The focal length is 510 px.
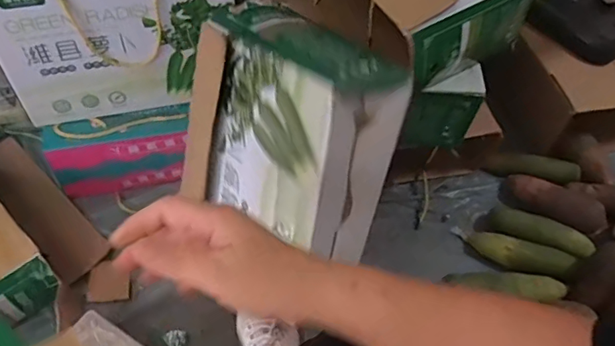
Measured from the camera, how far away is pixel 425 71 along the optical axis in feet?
2.330

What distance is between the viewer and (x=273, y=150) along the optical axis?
633 millimetres

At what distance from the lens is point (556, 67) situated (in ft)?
3.504

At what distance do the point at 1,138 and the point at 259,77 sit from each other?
0.655 metres

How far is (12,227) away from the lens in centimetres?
75.3

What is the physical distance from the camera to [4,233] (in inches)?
29.24

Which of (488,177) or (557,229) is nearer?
(557,229)

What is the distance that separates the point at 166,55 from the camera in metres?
0.823

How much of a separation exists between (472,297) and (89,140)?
72.8 cm

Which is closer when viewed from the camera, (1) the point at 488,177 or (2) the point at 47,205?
(2) the point at 47,205

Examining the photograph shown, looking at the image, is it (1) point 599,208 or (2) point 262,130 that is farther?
(1) point 599,208

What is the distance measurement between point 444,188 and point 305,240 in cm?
50.2

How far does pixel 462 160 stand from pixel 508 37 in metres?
0.321

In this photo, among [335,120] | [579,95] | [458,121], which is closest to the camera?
[335,120]

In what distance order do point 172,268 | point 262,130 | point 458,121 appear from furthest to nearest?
1. point 458,121
2. point 262,130
3. point 172,268

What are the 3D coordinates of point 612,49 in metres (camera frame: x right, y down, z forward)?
(0.618, -0.250, 1.037)

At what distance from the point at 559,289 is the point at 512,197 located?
0.632 feet

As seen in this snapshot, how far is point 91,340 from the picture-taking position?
2.240 ft

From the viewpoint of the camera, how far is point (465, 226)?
969mm

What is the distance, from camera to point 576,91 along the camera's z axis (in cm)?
106.1

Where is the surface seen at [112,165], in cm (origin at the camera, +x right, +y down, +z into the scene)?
(-33.9, -1.3, 89.3)

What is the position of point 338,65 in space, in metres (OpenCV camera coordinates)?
(0.036, -0.123, 0.584)

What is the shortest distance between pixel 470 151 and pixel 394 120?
1.582 ft
